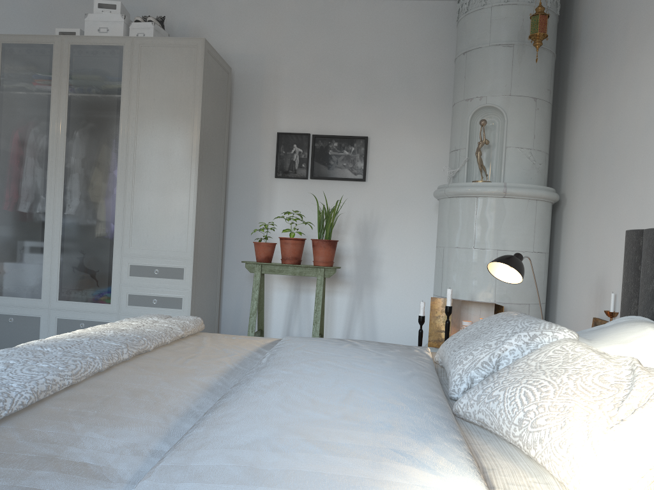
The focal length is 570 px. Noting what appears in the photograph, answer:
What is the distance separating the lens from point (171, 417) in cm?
117

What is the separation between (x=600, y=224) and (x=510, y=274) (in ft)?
2.66

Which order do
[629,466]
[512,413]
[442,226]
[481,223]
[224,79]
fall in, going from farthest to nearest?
1. [224,79]
2. [442,226]
3. [481,223]
4. [512,413]
5. [629,466]

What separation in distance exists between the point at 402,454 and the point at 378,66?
12.1 feet

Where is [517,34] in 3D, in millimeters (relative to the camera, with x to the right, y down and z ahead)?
(1138, -1318, 3381)

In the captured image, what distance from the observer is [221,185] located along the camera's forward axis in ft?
13.5

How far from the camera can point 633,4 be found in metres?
2.69

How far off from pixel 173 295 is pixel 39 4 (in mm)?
2722

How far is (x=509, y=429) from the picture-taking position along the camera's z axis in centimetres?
113

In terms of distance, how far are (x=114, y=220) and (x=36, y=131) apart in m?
1.50

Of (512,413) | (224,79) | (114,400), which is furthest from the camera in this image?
(224,79)

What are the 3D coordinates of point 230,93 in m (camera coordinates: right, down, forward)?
(-0.73, -1.23, 4.31)

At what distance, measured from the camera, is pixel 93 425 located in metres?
1.09

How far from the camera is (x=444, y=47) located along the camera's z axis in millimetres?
4138

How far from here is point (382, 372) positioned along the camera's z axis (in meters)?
1.41

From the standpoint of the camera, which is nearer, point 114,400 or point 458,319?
point 114,400

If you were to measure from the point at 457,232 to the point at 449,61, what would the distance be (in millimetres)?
1437

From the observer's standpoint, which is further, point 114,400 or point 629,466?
point 114,400

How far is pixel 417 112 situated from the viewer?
4166mm

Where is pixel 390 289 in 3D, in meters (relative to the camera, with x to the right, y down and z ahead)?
(0.47, 0.26, 4.20)

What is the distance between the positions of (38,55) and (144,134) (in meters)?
4.35

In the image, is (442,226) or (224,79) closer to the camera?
(442,226)

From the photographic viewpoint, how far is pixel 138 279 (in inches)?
143
